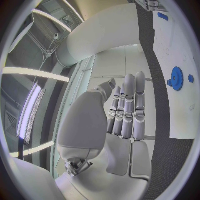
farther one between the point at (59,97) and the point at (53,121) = point at (59,97)
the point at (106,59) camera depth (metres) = 1.43
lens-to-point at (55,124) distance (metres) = 1.16
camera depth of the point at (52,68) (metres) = 1.25
